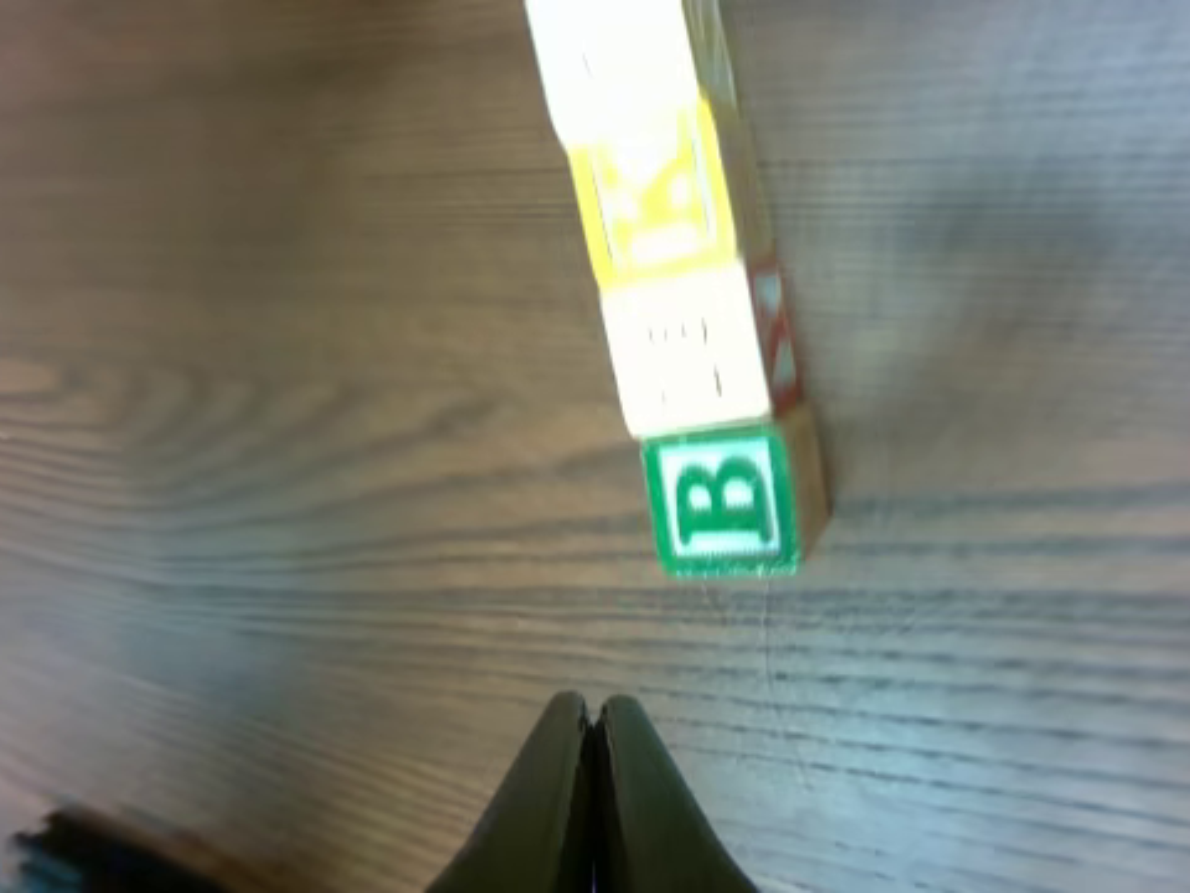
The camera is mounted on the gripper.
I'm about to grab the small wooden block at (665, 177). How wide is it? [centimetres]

3.6

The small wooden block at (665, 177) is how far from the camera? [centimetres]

15.5

